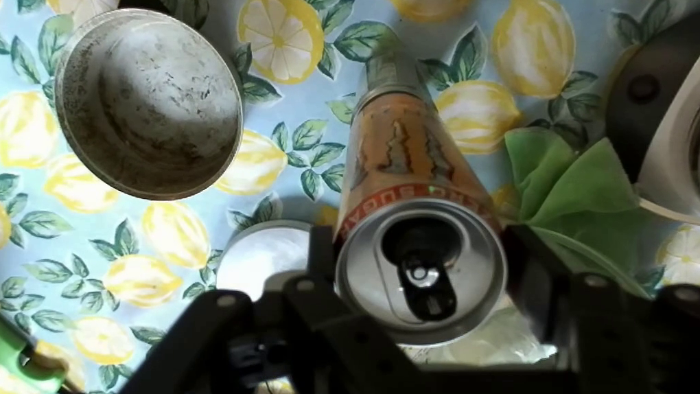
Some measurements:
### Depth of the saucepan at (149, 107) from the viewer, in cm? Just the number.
47.2

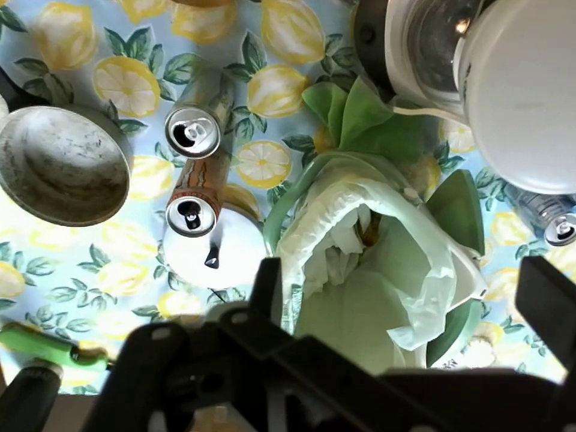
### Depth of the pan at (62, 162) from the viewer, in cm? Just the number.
62.1

